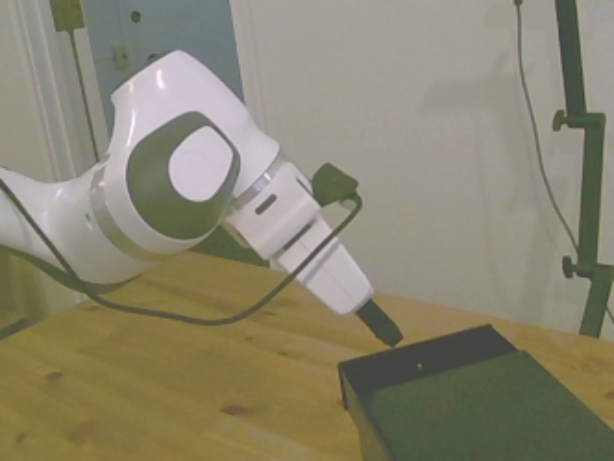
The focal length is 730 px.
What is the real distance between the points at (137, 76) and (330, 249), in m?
0.21
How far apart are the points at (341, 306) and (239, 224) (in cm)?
10.9
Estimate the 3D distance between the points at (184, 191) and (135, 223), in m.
0.04
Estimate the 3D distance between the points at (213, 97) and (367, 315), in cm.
24.7
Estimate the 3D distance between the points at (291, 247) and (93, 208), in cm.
15.7
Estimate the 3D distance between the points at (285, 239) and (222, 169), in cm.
7.6
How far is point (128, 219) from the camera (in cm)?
52.3
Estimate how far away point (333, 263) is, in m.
0.58
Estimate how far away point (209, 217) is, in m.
0.54
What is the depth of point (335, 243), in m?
0.58
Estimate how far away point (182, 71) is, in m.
0.59
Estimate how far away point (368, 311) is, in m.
0.67
